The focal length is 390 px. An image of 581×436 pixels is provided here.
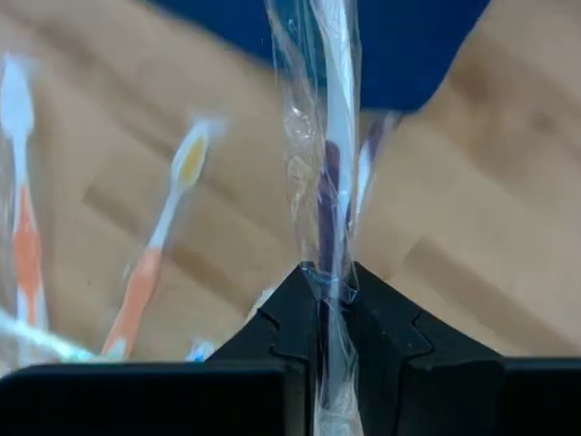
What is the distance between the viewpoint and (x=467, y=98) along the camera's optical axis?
0.198 meters

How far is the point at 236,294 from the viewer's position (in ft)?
0.679

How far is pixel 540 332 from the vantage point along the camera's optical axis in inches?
8.12

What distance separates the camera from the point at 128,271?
207mm

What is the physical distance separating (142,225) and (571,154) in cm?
22.5

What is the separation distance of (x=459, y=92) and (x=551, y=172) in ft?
0.209

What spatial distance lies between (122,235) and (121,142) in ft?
0.156

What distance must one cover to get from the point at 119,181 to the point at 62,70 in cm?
6.2

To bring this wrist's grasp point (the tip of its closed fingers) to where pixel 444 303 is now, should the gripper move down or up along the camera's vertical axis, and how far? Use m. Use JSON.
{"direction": "down", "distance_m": 0.027}

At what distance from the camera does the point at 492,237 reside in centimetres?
20.3

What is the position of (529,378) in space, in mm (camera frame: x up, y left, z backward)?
(-14, -21, -34)

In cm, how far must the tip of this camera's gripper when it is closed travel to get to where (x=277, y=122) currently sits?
11.4

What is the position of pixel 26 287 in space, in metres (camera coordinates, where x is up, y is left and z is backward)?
(-0.036, 0.138, -0.208)

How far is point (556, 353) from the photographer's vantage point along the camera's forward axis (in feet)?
0.679

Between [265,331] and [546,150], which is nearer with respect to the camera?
[265,331]

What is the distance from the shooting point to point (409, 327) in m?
0.068

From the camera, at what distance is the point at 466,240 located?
0.667 feet

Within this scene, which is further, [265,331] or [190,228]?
[190,228]

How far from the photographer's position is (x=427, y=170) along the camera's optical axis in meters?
0.201

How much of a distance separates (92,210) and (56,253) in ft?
0.099

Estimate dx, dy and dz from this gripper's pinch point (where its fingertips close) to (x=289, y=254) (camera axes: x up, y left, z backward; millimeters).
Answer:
(-1, 13, -96)

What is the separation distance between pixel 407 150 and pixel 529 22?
8.9 cm

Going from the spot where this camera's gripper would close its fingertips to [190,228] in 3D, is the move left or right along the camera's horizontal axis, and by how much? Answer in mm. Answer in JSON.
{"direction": "left", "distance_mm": 64}

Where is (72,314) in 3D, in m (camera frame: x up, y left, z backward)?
(-0.050, 0.115, -0.209)

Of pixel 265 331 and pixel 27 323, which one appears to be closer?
pixel 265 331
